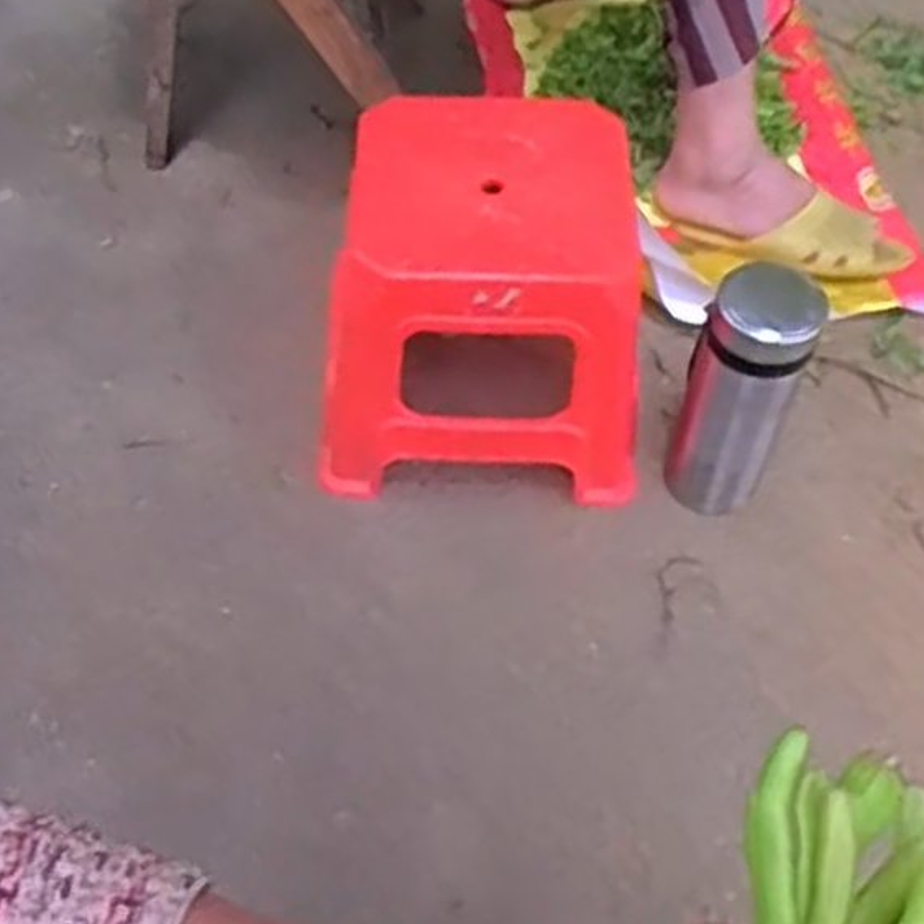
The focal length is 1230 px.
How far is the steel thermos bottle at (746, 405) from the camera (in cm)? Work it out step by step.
Edges: (791, 269), (687, 510)
True span ~ 21.6 cm
Span in the image = sqrt((791 - 687)**2 + (510 - 269)**2) = 262 px
Depth = focal length * true span / span in the image = 1230 * 21.6 / 262 = 101.4 cm
